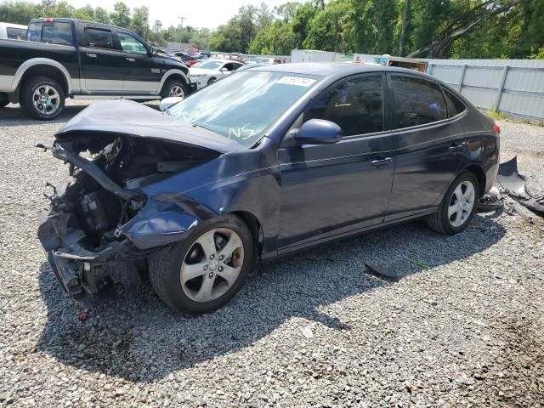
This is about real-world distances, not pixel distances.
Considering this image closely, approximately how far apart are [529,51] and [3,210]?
34.5 m

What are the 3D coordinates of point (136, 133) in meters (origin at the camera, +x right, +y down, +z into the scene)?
(-0.84, -0.44, 2.65)

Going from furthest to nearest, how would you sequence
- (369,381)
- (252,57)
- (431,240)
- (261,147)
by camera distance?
(252,57), (431,240), (261,147), (369,381)

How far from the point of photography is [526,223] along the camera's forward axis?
17.4 feet

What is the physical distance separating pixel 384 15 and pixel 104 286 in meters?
44.6

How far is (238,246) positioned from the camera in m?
3.02

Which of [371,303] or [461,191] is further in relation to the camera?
[461,191]

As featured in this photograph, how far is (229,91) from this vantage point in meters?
3.87

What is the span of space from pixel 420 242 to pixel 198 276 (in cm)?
262

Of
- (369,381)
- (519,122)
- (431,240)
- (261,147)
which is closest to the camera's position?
(369,381)

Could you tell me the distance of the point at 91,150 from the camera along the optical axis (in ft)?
10.9

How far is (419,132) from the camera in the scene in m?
4.05

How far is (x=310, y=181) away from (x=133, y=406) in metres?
1.90

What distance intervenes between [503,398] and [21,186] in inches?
210

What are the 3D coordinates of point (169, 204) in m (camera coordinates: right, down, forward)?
(-0.63, 0.00, 2.62)

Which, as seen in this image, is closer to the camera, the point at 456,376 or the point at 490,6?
the point at 456,376

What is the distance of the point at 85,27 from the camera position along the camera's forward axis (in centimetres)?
959

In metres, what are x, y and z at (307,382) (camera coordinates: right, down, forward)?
(0.21, 1.04, 2.48)

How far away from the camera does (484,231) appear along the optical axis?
16.3 ft

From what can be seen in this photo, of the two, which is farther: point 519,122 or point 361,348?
point 519,122

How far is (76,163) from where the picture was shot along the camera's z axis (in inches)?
110

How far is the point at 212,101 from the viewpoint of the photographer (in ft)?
12.6

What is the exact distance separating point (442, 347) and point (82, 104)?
1218 cm
